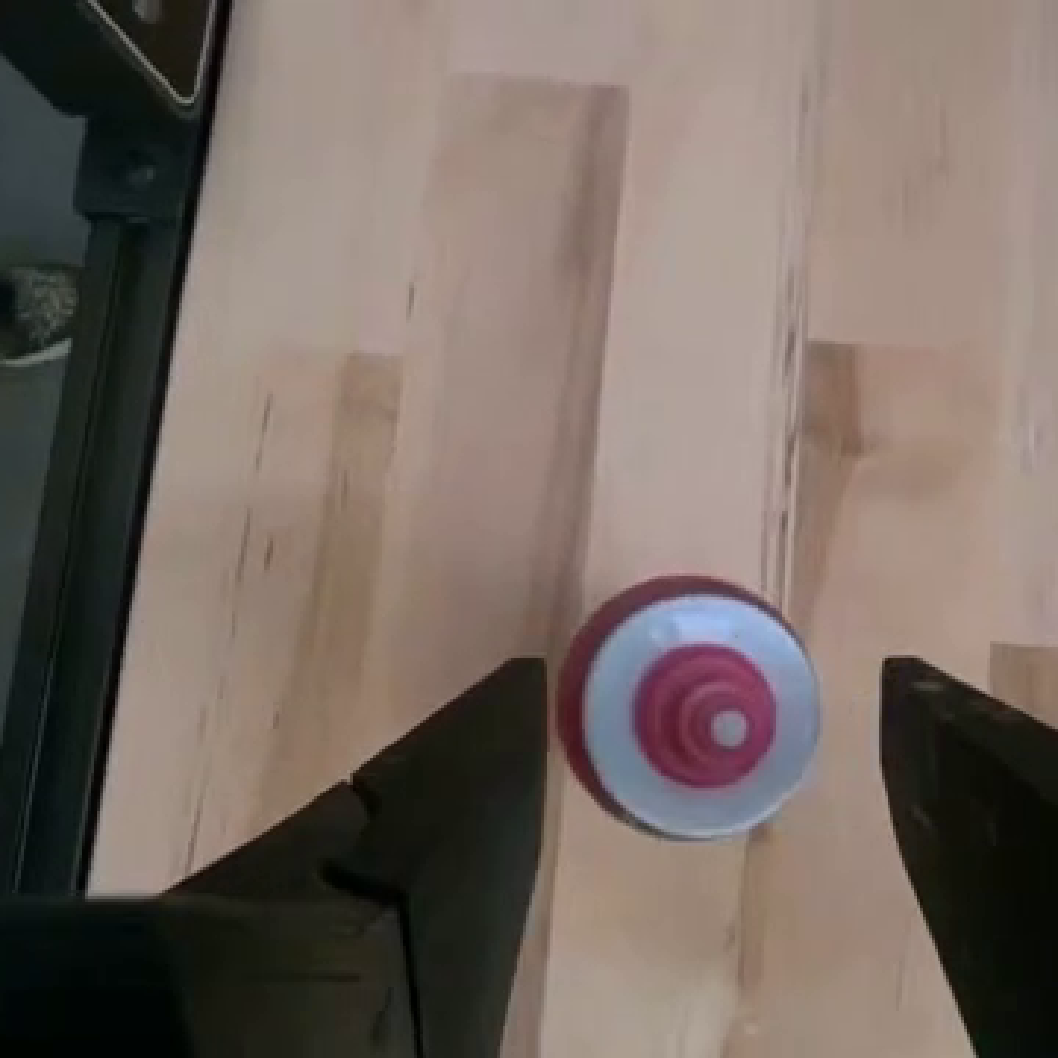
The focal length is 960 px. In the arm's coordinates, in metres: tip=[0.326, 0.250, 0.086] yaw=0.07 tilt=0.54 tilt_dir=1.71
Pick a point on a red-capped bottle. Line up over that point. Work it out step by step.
Red-capped bottle: at (689, 706)
Spot straight below the gripper: (722, 694)
Offset right in the image ≈ -0.004 m
Offset up in the image ≈ -0.002 m
Image right, in the arm's axes = (cos(yaw), sin(yaw)) = (cos(0.07), sin(0.07)) = (0.998, 0.070)
Image up, in the arm's axes = (-sin(yaw), cos(yaw)) = (-0.070, 0.998)
Move = offset right * image right + offset up * image up = -0.004 * (0.998, 0.070) + (-0.002) * (-0.070, 0.998) = (-0.004, -0.002) m
Goal = tip + move = (0.326, 0.250) + (-0.004, -0.002) = (0.322, 0.248) m
Distance to move = sqrt((-0.004)^2 + (-0.002)^2) = 0.004 m
Lined up to begin with (within 0.02 m)? 0.004 < 0.02, so yes
